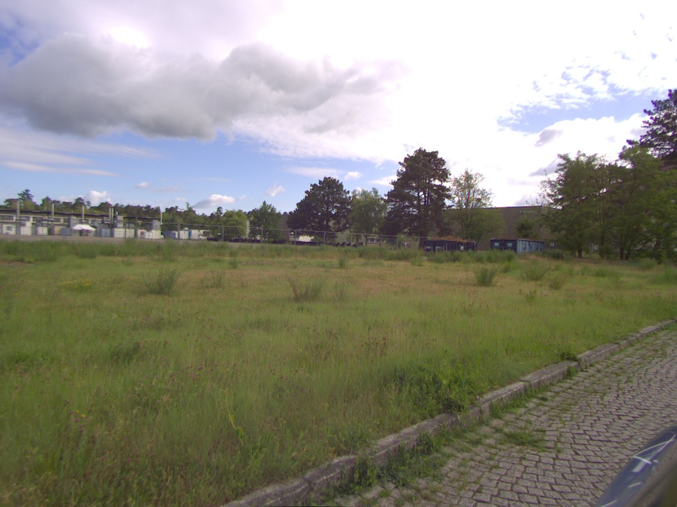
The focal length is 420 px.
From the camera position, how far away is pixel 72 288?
923cm

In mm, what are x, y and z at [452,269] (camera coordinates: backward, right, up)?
(-21402, 5648, -753)

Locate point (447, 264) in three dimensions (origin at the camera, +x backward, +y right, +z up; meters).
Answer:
(-25.10, 6.36, -0.62)

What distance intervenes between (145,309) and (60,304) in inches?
63.1

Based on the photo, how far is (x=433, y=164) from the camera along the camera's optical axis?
77.5m

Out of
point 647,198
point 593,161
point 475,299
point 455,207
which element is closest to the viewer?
point 475,299

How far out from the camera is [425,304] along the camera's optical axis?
9.40 meters

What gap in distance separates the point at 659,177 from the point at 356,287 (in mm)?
37289

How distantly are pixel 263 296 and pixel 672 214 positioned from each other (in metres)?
40.8

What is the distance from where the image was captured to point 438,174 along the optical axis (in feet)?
265

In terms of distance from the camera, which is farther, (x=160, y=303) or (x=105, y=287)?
(x=105, y=287)

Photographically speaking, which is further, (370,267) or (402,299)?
(370,267)

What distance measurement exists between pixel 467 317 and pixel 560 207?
37.3 metres

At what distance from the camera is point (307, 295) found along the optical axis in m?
9.69

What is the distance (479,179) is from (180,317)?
72.8m

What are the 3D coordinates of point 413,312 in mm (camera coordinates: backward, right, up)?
(-7825, 1364, -1046)

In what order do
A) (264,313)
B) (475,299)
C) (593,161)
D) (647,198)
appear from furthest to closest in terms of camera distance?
(593,161) → (647,198) → (475,299) → (264,313)

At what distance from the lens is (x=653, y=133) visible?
53826 mm

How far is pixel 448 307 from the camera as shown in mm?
9137

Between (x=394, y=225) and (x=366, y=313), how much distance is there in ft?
231

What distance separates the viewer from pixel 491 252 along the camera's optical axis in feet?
102

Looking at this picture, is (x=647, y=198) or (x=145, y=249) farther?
(x=647, y=198)

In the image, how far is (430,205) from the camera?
74274 millimetres
